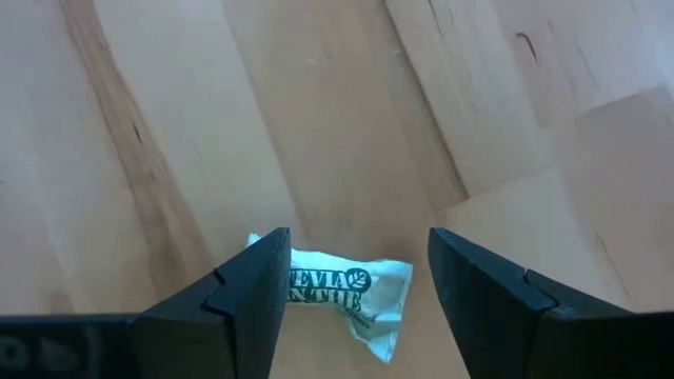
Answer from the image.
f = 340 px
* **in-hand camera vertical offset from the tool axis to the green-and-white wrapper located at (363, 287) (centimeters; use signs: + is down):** +1.0
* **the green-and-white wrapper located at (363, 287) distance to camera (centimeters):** 10.6
